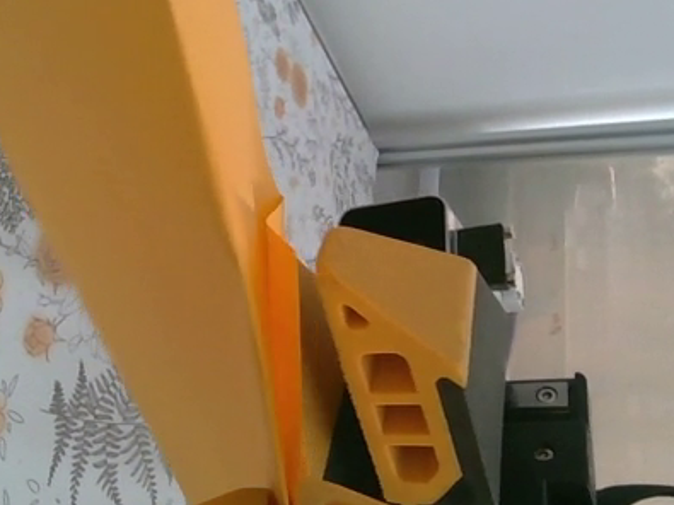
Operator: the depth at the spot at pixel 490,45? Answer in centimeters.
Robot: 74.8 cm, roughly.
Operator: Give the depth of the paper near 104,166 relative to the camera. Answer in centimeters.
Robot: About 9.0 cm from the camera.
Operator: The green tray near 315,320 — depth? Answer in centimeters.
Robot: I can't see the green tray here.
